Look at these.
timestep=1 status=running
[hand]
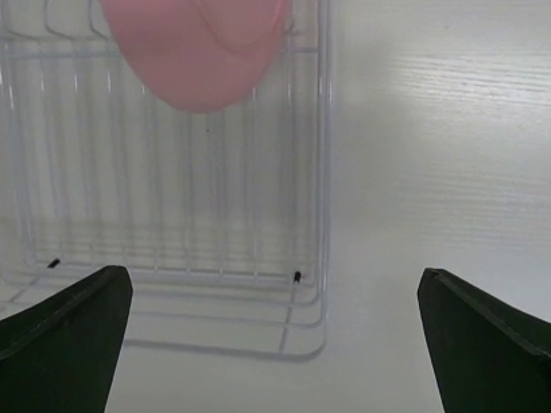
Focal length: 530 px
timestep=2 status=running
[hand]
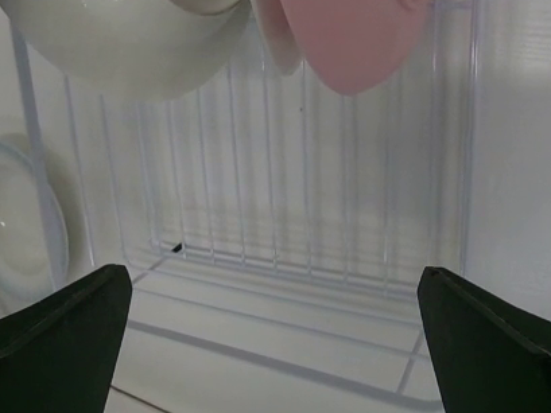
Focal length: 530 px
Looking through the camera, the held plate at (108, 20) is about 21.6 centimeters away.
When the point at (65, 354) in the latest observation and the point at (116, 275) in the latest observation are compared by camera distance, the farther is the point at (116, 275) in the latest observation.
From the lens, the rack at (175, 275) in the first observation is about 49.2 centimeters away.
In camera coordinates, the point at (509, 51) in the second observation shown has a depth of 31.8 centimeters.
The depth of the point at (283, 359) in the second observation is 47.3 centimeters.
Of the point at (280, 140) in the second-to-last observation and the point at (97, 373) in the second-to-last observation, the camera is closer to the point at (97, 373) in the second-to-last observation.
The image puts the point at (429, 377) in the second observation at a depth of 40.7 centimeters.
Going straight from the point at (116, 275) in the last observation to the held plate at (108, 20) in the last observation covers 12.5 centimeters.
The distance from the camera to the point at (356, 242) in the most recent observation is 40.5 centimeters.
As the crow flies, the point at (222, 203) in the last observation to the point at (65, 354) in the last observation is 35.4 centimeters.
